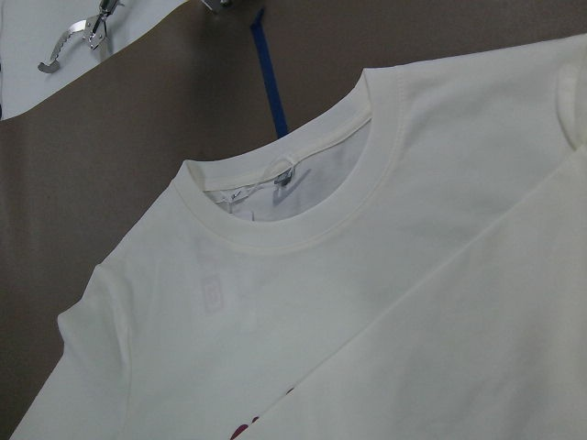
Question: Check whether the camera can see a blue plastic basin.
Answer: no

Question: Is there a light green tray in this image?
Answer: no

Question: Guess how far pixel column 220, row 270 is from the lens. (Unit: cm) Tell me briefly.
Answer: Around 34.6 cm.

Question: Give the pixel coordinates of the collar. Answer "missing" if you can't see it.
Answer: column 276, row 238

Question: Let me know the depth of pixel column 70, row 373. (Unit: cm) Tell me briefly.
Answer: It's roughly 40.2 cm from the lens.

